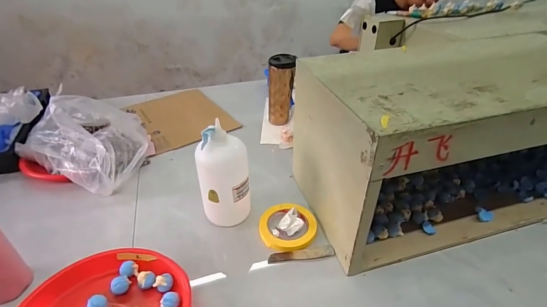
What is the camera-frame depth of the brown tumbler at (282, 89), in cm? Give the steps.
Edges: (283, 53), (276, 125)
True size across the view ~ 20.6 cm
Size in the image = sqrt((283 - 276)**2 + (125 - 53)**2) = 72 px
Focal length ~ 310 px
Distance from the camera = focal length * true size / size in the image = 310 * 20.6 / 72 = 88.7 cm
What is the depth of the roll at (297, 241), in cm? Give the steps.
Edges: (258, 227), (317, 227)
True size across the view ~ 11.3 cm
Size in the image = 317 - 258 = 59 px
Distance from the camera = focal length * true size / size in the image = 310 * 11.3 / 59 = 59.4 cm
